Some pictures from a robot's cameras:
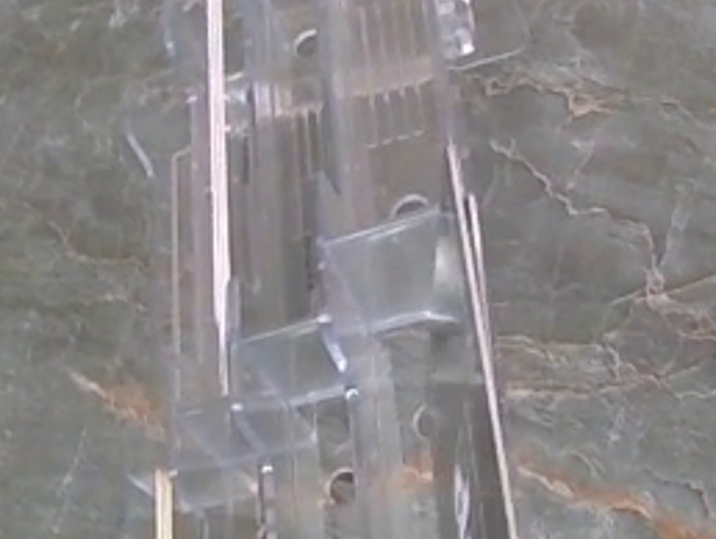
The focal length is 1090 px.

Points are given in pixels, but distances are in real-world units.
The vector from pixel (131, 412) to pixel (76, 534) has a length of 3 centimeters.
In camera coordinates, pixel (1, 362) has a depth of 30 centimeters.
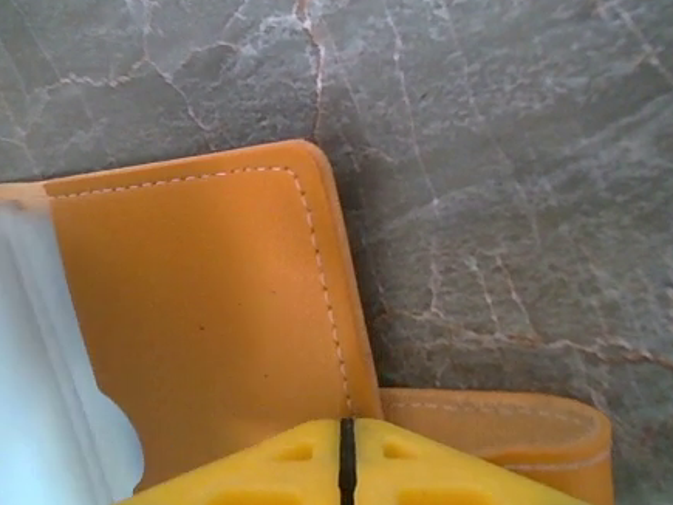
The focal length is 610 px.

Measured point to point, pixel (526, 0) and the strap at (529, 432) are 6 centimeters apart.
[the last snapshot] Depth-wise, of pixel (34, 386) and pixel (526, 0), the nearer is pixel (526, 0).
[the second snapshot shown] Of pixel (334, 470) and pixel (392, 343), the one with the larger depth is pixel (392, 343).
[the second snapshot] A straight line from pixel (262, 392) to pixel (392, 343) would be 2 centimeters long.
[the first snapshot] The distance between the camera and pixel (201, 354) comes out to 27 centimeters.
